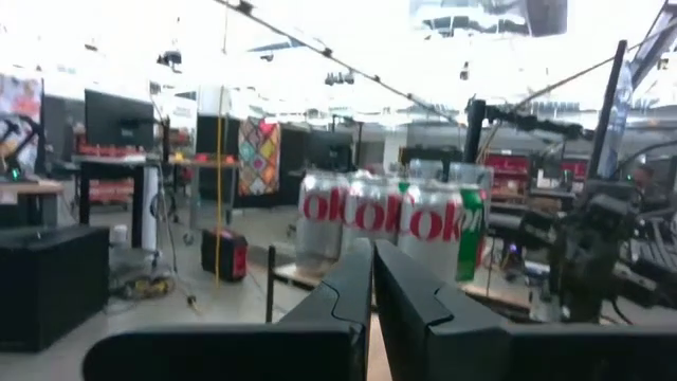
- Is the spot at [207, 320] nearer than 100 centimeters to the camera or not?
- No
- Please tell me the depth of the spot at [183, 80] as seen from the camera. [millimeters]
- 4710 millimeters
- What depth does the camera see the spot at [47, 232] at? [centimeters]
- 198.6 centimeters
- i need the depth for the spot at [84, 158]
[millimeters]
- 2595 millimeters
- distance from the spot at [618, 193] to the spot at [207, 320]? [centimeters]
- 234.2 centimeters
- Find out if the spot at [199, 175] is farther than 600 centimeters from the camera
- No
